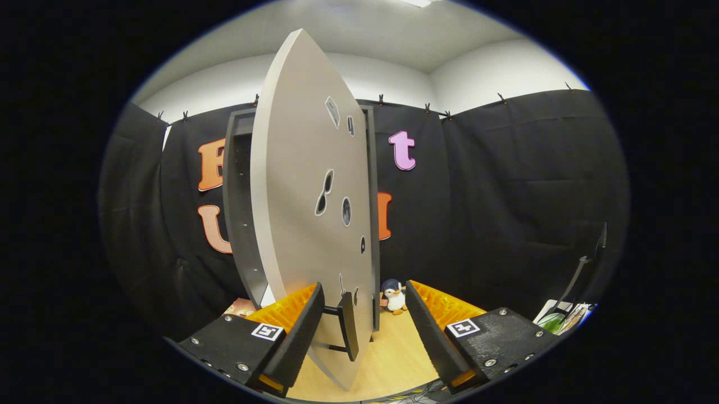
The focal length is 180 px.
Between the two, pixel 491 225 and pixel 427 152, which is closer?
pixel 491 225

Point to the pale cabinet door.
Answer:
(306,185)

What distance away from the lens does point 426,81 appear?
4.159ft

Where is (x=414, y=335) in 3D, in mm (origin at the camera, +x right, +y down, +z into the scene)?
(200, 584, 551)

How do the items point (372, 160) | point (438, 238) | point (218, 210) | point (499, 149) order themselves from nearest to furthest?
point (372, 160) < point (218, 210) < point (499, 149) < point (438, 238)

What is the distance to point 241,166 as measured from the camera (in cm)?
39.6

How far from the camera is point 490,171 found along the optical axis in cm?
83.0

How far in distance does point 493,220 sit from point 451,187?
1.243ft

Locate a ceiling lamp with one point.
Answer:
[417,3]

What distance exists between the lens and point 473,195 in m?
0.948

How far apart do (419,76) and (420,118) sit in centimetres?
86.1

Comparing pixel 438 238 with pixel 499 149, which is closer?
pixel 499 149

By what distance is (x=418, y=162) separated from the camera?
1.001 meters

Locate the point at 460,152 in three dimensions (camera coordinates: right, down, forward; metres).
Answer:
(0.603, -0.406, 0.993)

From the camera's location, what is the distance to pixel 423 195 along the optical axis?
102.3 cm

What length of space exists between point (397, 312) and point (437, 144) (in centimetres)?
111.8

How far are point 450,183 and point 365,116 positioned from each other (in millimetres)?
876

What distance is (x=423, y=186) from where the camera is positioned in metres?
1.020

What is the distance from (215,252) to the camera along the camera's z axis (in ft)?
2.145
